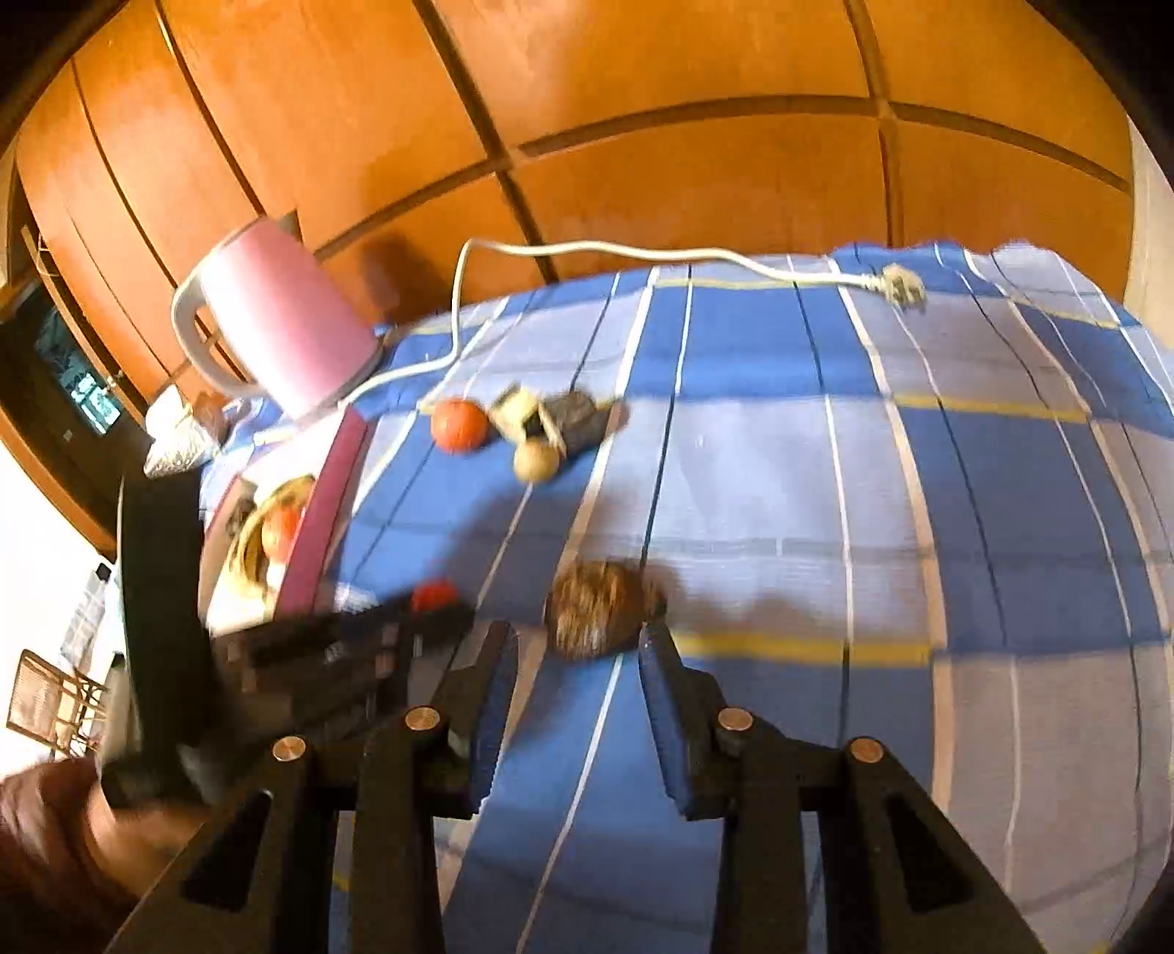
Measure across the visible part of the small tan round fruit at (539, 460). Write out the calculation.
Actual span ≈ 2.6 cm
Endpoints: (513, 460), (560, 460)
Span in the image = 560 − 513 = 47 px
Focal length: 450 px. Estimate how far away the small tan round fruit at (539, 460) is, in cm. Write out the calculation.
Distance from the camera = focal length × actual span / span in the image = 450 × 2.6 / 47 = 24.9 cm
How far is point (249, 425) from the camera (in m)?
0.57
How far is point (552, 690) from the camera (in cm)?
17.6
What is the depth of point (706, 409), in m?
0.25
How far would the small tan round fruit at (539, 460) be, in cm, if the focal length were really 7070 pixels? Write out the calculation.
Distance from the camera = focal length × actual span / span in the image = 7070 × 2.6 / 47 = 391.1 cm
